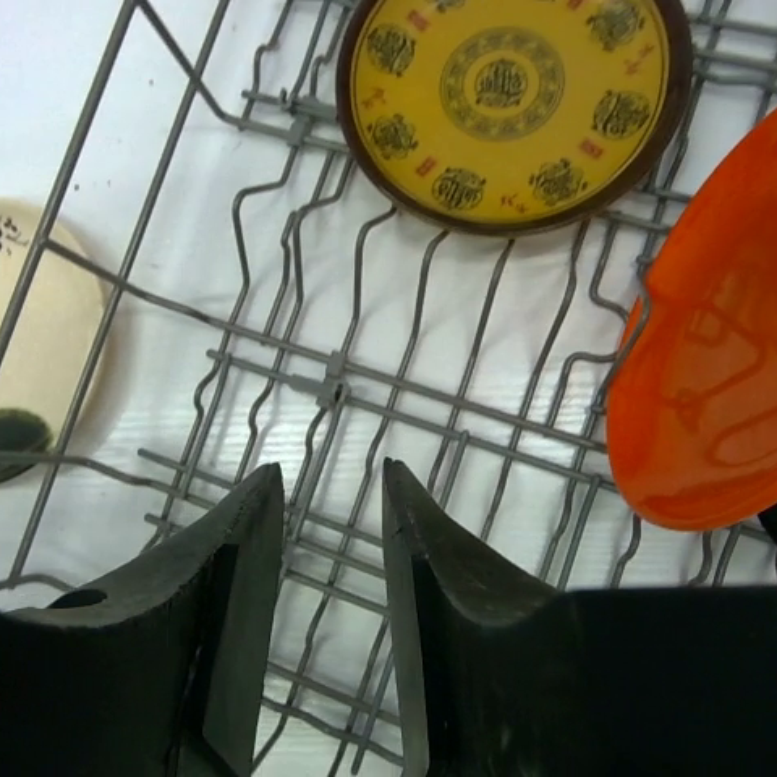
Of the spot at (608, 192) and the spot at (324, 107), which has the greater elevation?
spot at (608, 192)
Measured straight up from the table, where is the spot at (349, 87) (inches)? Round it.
1
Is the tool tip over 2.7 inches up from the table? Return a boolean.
True.
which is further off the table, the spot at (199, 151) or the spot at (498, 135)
spot at (498, 135)
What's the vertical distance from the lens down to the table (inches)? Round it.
12
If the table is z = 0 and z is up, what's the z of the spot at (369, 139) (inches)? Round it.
1
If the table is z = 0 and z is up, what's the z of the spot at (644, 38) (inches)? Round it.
1
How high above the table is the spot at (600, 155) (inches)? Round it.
1
